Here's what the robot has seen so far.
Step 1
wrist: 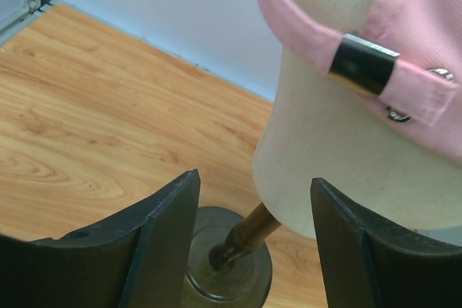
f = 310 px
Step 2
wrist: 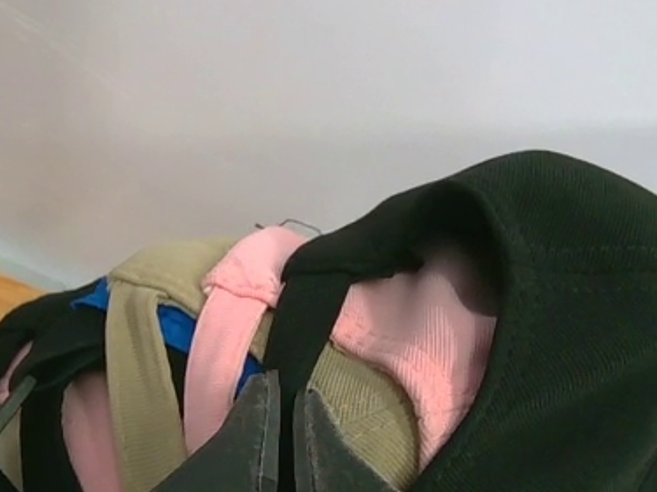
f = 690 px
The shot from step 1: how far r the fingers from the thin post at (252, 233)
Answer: 17.6cm, roughly.
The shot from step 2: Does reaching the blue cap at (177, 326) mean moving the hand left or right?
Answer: Left!
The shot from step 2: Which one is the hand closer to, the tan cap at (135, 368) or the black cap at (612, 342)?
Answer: The tan cap.
